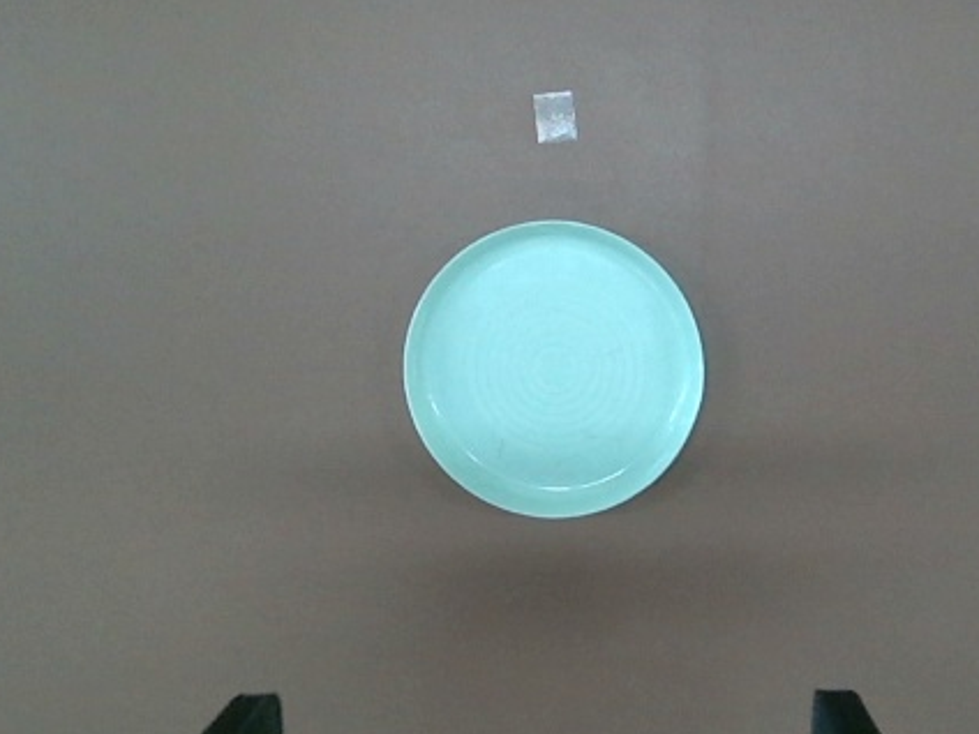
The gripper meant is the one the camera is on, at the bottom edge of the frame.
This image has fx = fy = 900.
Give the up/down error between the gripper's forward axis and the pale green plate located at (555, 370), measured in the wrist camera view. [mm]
A correction of 29 millimeters up.
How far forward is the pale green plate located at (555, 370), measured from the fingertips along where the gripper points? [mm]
Estimated 406 millimeters.
